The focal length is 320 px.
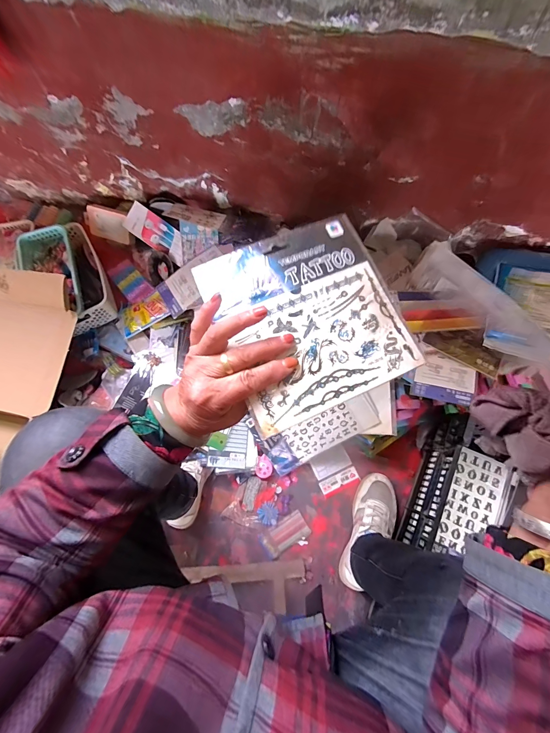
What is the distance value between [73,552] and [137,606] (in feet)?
0.247

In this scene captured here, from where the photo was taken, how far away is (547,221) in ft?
2.339

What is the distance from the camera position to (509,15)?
1.387 ft

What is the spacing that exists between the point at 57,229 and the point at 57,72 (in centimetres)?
34.1

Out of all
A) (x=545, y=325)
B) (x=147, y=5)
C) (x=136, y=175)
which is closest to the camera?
(x=147, y=5)

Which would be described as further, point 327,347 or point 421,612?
point 421,612

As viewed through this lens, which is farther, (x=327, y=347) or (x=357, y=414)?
(x=357, y=414)

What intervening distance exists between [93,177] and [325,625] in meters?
1.081

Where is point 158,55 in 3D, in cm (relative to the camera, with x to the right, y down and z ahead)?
(-19.8, -52.9, 53.6)

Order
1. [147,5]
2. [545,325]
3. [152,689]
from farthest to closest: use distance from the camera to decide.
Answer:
1. [545,325]
2. [147,5]
3. [152,689]

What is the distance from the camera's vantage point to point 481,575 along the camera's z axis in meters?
0.262

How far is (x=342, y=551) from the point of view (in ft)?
2.347

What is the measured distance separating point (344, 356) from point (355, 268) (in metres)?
0.090

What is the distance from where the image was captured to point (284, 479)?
2.481ft

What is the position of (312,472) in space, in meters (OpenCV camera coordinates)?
(0.091, 0.257, 0.768)

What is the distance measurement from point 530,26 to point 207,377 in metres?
0.642

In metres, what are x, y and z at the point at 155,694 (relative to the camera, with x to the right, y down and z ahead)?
(-0.070, 0.193, 0.186)

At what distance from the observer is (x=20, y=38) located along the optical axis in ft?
1.797

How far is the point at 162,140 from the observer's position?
702mm

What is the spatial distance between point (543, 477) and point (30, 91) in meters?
1.023

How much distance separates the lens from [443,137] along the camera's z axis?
22.70 inches

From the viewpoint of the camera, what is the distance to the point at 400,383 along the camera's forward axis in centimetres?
69.8

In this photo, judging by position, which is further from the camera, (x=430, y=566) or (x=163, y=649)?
(x=430, y=566)
